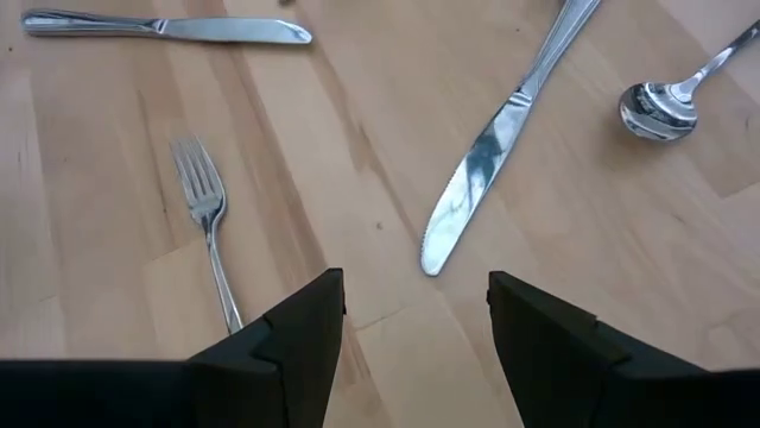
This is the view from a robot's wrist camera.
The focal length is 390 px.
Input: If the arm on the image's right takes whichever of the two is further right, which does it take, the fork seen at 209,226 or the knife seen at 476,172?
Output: the knife
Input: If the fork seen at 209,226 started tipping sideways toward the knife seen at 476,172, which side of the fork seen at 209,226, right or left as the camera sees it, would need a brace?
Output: right
